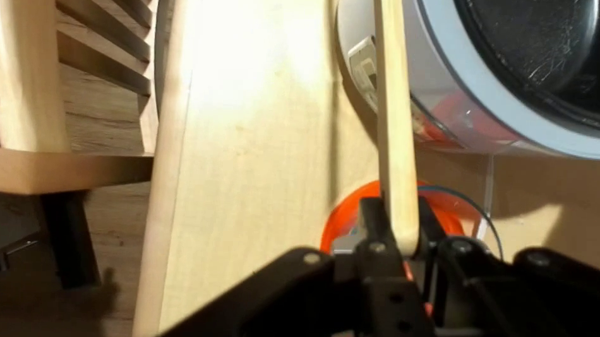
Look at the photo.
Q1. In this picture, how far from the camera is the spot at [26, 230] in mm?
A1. 973 mm.

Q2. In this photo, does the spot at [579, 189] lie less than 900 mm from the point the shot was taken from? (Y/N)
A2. Y.

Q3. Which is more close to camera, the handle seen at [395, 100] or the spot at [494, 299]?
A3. The spot at [494, 299].

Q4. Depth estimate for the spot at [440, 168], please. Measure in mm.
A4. 505 mm.

